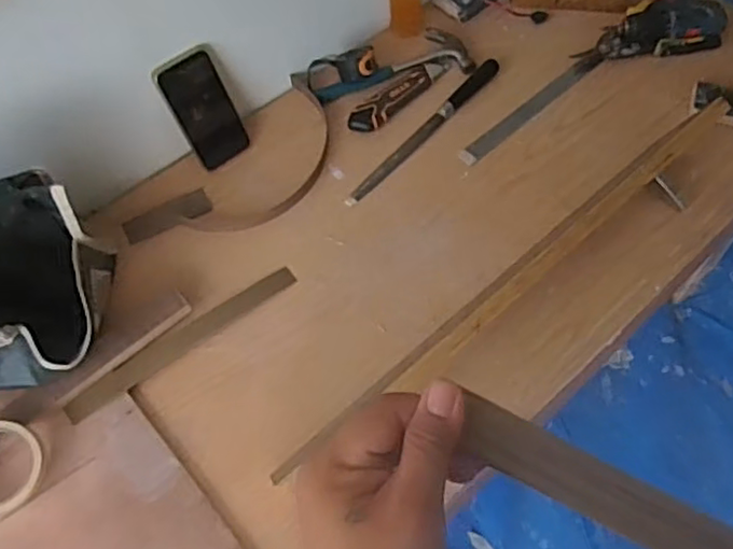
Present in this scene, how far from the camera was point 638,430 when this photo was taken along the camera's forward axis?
1.391 metres

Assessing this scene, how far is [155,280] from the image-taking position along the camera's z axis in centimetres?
91.7

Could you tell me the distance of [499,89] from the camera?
1.035 m

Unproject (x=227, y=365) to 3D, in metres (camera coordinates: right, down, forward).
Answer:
(-0.168, 0.111, 0.878)

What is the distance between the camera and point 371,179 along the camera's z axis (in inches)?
38.61

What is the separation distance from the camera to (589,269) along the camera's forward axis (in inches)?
34.66

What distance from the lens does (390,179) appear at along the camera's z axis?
978 millimetres

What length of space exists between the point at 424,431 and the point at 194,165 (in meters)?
0.760

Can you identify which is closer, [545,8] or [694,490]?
[545,8]

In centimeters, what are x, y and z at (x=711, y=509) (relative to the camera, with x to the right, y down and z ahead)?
(66.1, 45.0, 130.1)

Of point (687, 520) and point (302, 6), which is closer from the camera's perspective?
point (687, 520)

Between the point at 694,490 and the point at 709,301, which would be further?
the point at 709,301

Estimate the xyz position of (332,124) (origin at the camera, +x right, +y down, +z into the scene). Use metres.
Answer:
(-0.049, -0.222, 1.020)

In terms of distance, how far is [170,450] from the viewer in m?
0.819

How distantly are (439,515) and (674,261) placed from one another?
2.269ft

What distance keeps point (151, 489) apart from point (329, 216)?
1.299ft

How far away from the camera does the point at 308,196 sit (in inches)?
38.44

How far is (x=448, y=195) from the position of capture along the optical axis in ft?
3.132

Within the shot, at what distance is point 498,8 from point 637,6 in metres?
0.229

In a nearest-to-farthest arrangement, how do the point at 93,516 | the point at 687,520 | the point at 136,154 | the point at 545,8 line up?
1. the point at 687,520
2. the point at 93,516
3. the point at 136,154
4. the point at 545,8

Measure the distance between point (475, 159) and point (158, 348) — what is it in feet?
1.613

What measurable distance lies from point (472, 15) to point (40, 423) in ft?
2.816

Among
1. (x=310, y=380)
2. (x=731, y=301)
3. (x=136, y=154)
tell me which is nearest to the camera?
(x=310, y=380)
